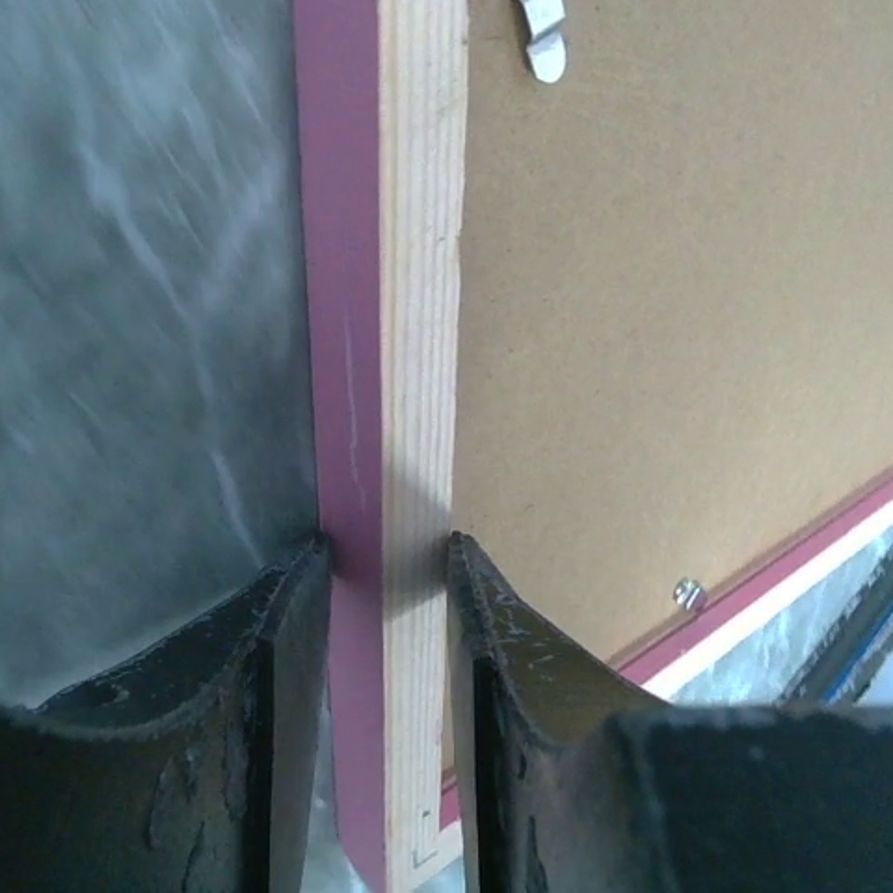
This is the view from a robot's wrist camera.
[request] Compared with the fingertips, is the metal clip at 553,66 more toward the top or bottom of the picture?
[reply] Top
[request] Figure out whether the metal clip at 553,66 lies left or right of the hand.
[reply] Right
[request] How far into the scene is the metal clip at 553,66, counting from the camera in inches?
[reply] 5.2 in
